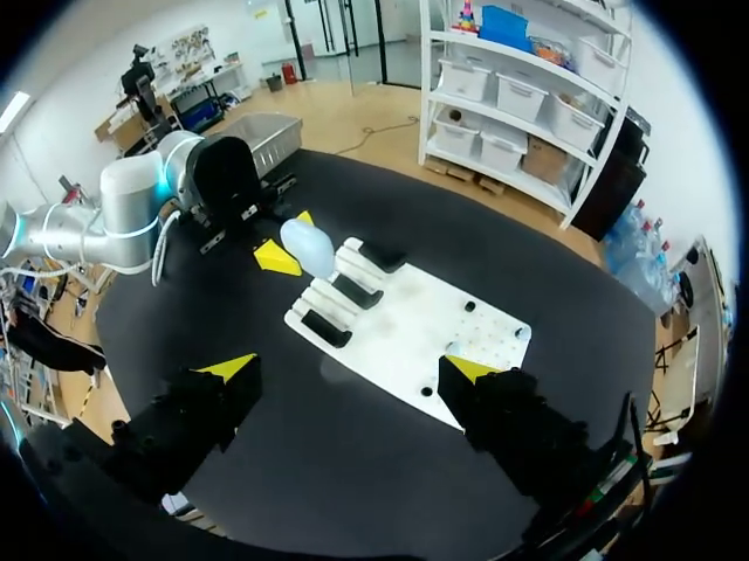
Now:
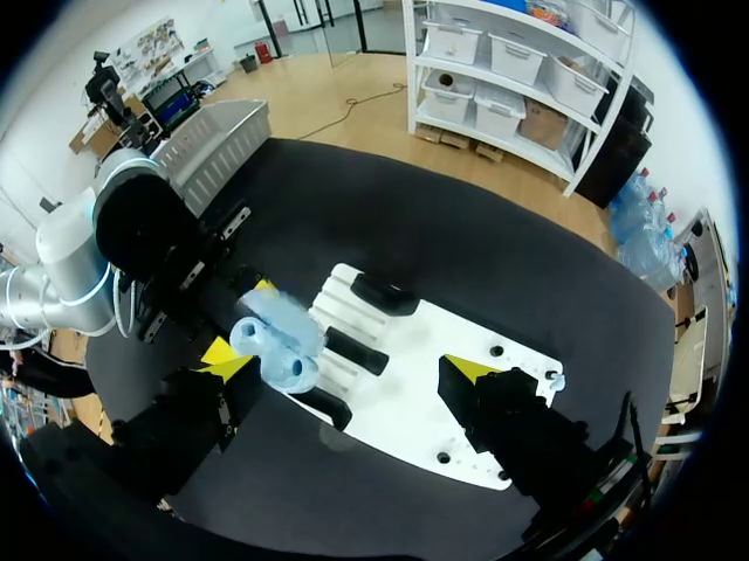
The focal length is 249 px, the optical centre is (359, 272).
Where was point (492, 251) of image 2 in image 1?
[470, 239]
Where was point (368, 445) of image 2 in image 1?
[358, 375]
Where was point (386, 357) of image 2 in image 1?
[381, 293]
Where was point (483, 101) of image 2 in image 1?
[489, 136]
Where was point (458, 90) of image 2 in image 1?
[466, 125]
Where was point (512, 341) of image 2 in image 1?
[486, 304]
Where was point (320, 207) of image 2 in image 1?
[339, 200]
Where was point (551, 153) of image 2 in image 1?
[551, 188]
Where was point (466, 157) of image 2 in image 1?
[469, 188]
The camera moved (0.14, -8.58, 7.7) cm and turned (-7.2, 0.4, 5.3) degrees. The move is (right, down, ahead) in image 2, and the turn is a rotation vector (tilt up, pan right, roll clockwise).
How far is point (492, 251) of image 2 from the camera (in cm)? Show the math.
In image 1: (470, 239)
Lens distortion: too large to triangulate
Estimated depth ≈ 26.9 cm
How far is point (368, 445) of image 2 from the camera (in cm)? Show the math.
In image 1: (358, 375)
Lens distortion: too large to triangulate
Estimated depth ≈ 20.4 cm
